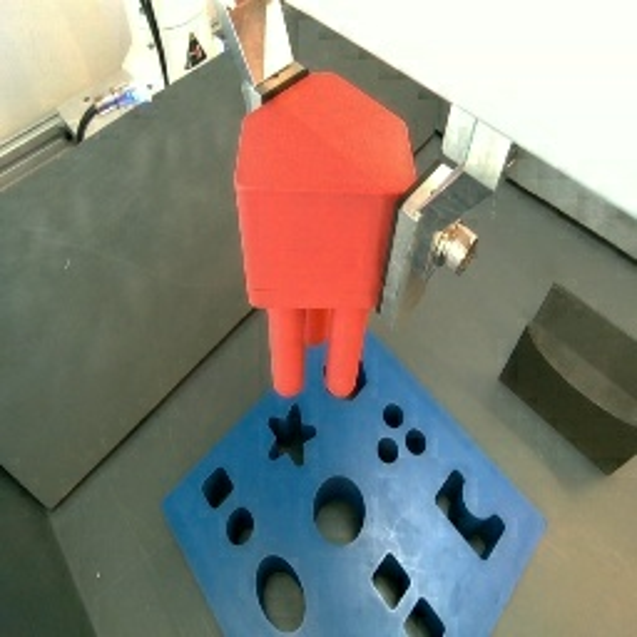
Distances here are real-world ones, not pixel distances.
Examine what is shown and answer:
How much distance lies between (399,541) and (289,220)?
0.839 ft

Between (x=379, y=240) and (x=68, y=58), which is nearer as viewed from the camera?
(x=379, y=240)

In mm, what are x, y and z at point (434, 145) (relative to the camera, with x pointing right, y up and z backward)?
(198, 212, -623)

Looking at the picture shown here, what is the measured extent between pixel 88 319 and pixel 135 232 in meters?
0.08

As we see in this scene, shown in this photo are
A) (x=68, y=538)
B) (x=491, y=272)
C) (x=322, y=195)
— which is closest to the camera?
(x=322, y=195)

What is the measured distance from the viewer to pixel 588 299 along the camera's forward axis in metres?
0.47

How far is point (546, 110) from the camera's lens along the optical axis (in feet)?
0.22

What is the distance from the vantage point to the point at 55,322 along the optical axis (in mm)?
365

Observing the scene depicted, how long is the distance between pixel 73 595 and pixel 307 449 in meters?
0.23

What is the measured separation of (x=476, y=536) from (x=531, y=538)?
0.177ft

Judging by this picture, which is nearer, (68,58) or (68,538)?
(68,538)

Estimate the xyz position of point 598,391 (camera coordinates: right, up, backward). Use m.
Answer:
(0.299, -0.055, -0.401)

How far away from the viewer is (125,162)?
0.39 m

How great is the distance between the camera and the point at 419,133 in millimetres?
621

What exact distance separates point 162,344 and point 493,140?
390mm

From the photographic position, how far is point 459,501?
332 mm

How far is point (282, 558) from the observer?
0.31 m

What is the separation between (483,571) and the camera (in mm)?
297

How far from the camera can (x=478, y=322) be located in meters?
0.46

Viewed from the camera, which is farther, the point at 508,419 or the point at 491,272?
the point at 491,272

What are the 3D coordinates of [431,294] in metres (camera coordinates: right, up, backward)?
(0.149, 0.025, -0.481)

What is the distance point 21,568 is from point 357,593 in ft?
0.86

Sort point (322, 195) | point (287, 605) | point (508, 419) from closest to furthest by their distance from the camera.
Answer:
point (322, 195) → point (287, 605) → point (508, 419)
